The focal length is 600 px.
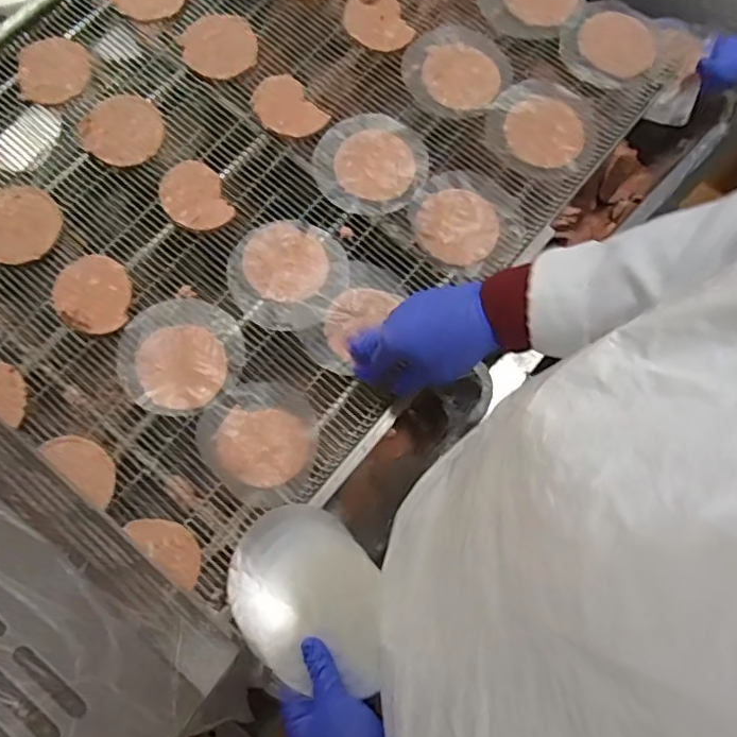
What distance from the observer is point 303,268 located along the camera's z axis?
2.037ft

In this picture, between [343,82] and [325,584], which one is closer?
[325,584]

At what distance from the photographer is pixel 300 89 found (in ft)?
2.223

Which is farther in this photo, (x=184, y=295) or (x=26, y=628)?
(x=184, y=295)

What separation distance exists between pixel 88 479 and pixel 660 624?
1.761 ft

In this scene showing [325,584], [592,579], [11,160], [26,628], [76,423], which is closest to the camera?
[592,579]

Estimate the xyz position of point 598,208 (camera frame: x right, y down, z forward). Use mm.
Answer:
(398, -277, 1064)

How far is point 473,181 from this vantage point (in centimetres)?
65.7

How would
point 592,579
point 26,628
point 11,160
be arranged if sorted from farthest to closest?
1. point 11,160
2. point 26,628
3. point 592,579

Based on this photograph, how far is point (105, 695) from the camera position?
0.308 meters

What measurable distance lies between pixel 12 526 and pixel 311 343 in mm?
315

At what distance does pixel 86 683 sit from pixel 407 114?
612 millimetres

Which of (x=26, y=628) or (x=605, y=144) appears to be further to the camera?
(x=605, y=144)

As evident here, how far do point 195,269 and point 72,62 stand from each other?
292 mm

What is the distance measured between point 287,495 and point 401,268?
0.855ft

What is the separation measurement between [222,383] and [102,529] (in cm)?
18.0

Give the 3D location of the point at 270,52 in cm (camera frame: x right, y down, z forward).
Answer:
(-11.3, -36.2, 68.8)

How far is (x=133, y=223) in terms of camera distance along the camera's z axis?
62.4 centimetres

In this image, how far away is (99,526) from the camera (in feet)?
1.498

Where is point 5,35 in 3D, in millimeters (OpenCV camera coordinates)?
(-416, -382, 675)

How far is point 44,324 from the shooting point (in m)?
0.595

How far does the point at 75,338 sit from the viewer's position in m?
0.591

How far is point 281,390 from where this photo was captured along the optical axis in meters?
0.587
